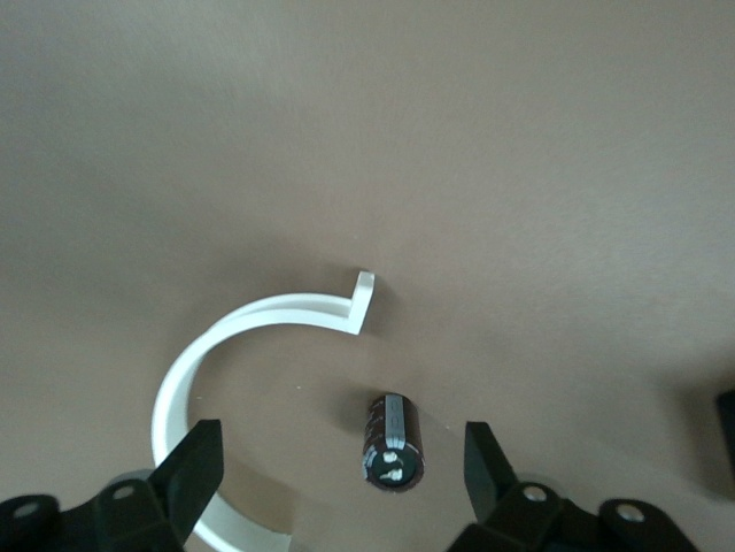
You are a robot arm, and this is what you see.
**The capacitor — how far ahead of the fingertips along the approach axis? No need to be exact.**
3 cm

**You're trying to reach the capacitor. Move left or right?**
right

